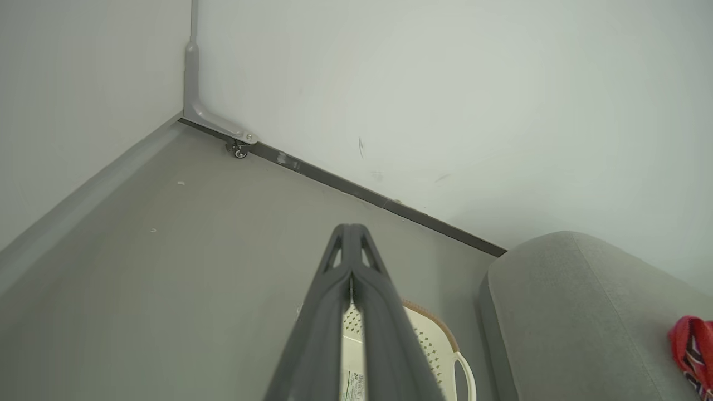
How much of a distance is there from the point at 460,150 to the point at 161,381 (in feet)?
2.846

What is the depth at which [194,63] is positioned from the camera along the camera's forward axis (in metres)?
0.714

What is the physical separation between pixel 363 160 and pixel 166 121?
1.843 ft

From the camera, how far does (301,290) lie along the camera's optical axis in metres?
0.642

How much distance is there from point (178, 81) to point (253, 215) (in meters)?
0.407

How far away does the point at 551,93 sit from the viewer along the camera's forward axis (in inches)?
26.29

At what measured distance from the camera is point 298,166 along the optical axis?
0.912 meters

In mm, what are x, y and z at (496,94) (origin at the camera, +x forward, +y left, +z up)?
(690, -364, 300)

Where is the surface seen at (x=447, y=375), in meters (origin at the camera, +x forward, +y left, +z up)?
(0.487, -0.169, -0.304)

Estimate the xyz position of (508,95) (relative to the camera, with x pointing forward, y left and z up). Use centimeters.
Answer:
(68.7, -39.5, 29.6)

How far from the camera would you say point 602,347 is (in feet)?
1.468

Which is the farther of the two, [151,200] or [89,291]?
[151,200]

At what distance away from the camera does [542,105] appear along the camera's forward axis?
687 mm

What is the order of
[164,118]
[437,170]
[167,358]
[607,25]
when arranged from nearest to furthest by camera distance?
[167,358] → [607,25] → [164,118] → [437,170]

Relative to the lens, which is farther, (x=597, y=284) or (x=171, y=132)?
(x=171, y=132)

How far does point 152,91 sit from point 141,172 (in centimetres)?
20.2

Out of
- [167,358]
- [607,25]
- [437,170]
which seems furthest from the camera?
[437,170]

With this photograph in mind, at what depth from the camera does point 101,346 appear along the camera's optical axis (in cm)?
41.9

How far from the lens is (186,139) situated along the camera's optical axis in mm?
804

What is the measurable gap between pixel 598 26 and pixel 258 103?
2.818 ft

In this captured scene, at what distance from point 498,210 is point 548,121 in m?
0.324

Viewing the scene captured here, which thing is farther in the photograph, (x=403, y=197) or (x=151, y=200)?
(x=403, y=197)

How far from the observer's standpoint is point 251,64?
728 mm
